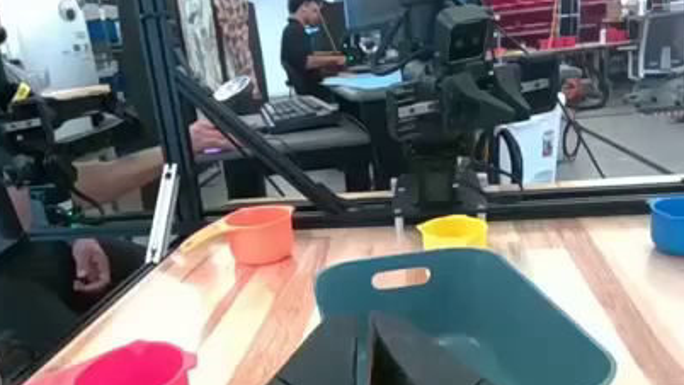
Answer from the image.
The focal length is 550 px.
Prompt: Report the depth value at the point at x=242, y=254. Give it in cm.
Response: 66.6 cm

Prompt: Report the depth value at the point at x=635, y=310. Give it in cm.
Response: 49.4 cm

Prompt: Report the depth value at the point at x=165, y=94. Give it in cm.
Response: 75.5 cm

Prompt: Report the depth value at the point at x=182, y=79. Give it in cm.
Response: 75.3 cm

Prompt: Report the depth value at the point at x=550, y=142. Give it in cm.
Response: 343.9 cm

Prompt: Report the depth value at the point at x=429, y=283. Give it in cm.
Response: 45.2 cm

